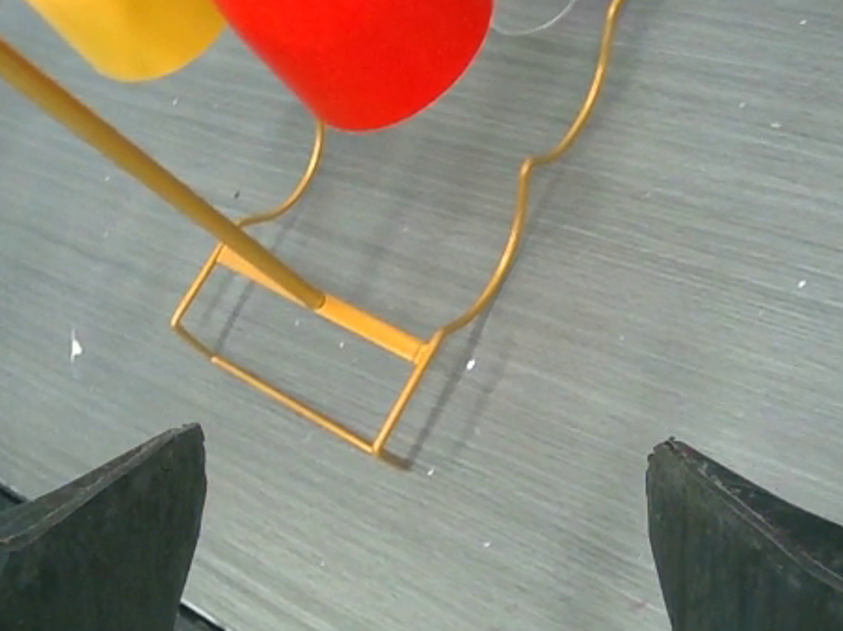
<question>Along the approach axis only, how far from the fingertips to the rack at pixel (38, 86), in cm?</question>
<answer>14.7 centimeters from the fingertips.</answer>
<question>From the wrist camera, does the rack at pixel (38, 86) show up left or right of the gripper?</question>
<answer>For the rack at pixel (38, 86), it's left.</answer>
